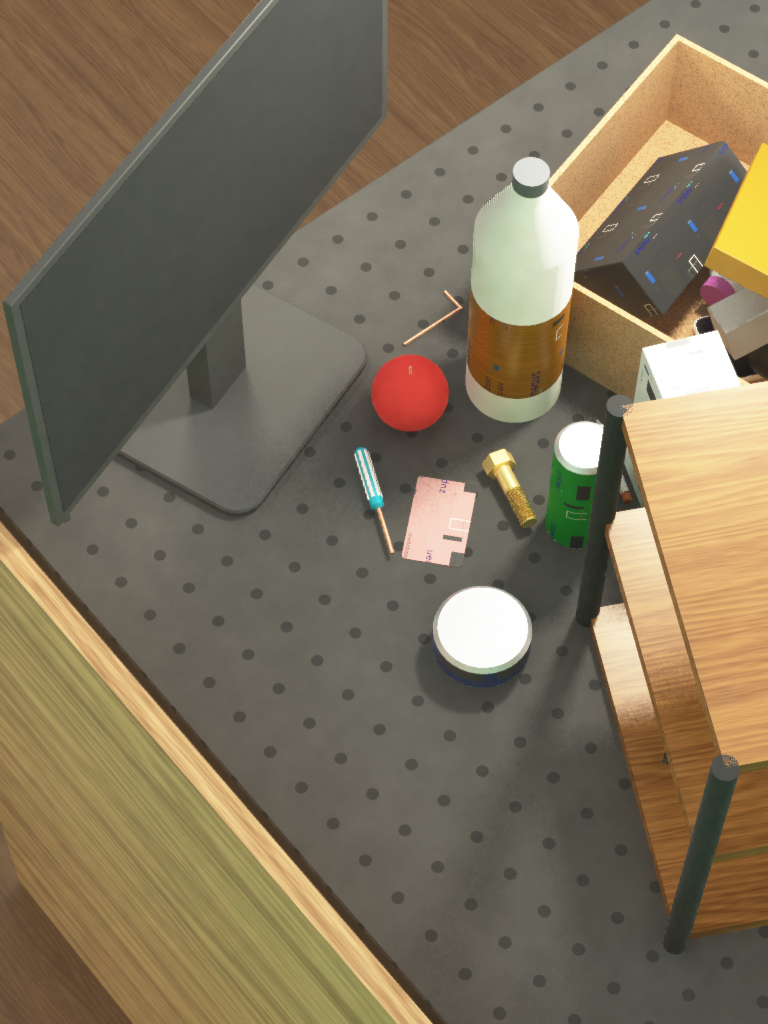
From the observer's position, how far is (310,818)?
2.085 meters

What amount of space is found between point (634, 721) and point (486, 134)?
2.137 ft

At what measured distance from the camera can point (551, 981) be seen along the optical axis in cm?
201.4

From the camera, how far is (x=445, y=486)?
7.374ft

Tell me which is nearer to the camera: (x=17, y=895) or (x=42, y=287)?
(x=42, y=287)

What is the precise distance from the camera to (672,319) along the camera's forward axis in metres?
2.338

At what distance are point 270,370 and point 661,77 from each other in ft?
1.538

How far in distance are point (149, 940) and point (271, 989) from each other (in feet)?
1.297

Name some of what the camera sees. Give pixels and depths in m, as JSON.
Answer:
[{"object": "card", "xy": [439, 521], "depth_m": 2.229}, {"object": "hex key", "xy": [438, 322], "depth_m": 2.335}]

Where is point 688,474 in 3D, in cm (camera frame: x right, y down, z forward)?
(22.6, -2.8, 185.9)

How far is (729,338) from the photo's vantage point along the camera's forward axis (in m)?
2.212

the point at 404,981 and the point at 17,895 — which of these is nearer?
the point at 404,981

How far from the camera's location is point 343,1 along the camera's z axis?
2.065m

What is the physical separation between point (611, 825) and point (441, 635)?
21.5 cm

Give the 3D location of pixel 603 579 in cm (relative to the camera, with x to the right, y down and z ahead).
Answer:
(18.5, 5.7, 211.0)

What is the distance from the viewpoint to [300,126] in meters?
2.112

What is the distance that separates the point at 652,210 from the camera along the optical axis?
2281 millimetres
